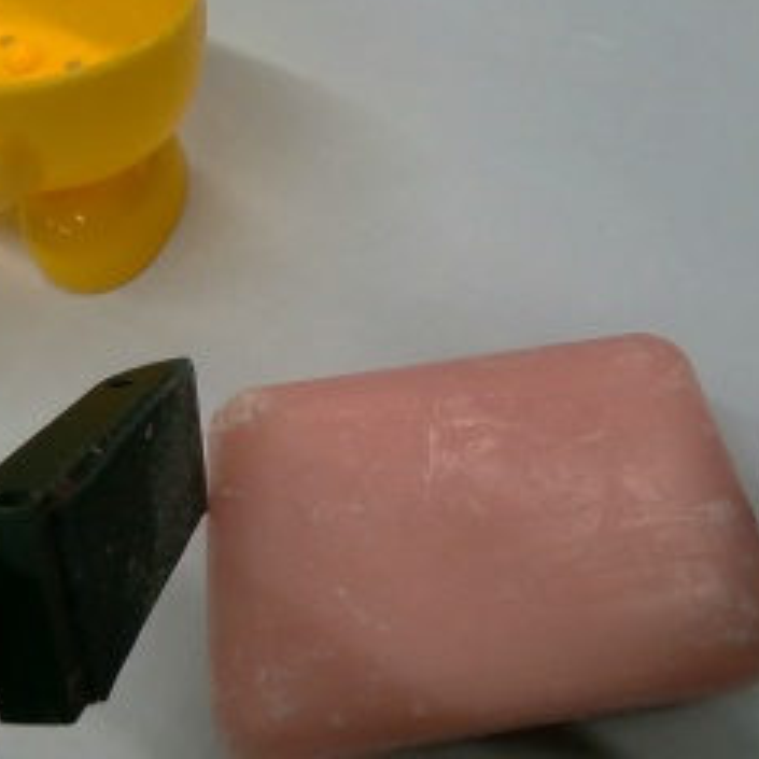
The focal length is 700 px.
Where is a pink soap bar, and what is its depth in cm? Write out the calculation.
Location: (489, 566)
Endpoints: (211, 585), (748, 508)
Apparent size = √((748 − 211)² + (585 − 508)²) = 542 px
Real size ≈ 6.7 cm
Depth = focal length × real size / apparent size = 700 × 6.7 / 542 = 8.7 cm
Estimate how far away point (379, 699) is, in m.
0.073
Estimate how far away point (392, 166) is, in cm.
17.1
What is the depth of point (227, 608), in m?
0.079
